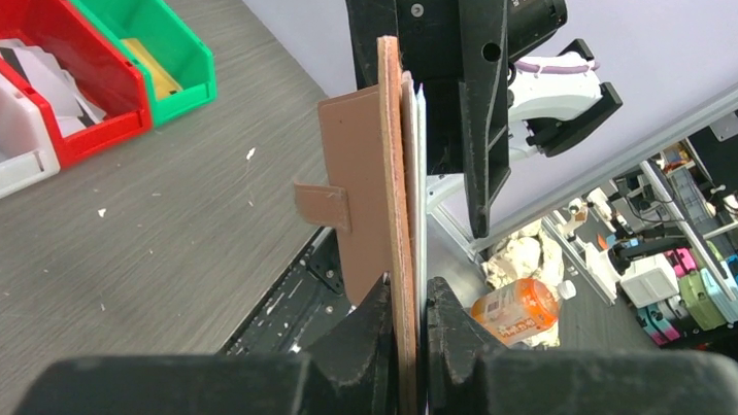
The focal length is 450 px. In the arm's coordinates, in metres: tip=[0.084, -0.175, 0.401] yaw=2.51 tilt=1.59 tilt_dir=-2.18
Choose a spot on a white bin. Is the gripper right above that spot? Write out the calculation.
White bin: at (18, 158)
Going straight down, the gripper lands: below the image
Error right in the image ~ -0.162 m
Error up in the image ~ 0.223 m
Image right, in the arm's axes = (cos(yaw), sin(yaw)) = (cos(2.51), sin(2.51)) = (-0.807, 0.590)
Image up, in the arm's axes = (-sin(yaw), cos(yaw)) = (-0.590, -0.807)
Move = error right * image right + error up * image up = -0.162 * (-0.807, 0.590) + 0.223 * (-0.590, -0.807) = (-0.001, -0.276) m
Target = tip + move = (0.084, -0.175) + (-0.001, -0.276) = (0.083, -0.451) m
Length of the move = sqrt((-0.001)**2 + (-0.276)**2) = 0.276 m
Lined up (within 0.02 m)? 0.276 >= 0.02, so no
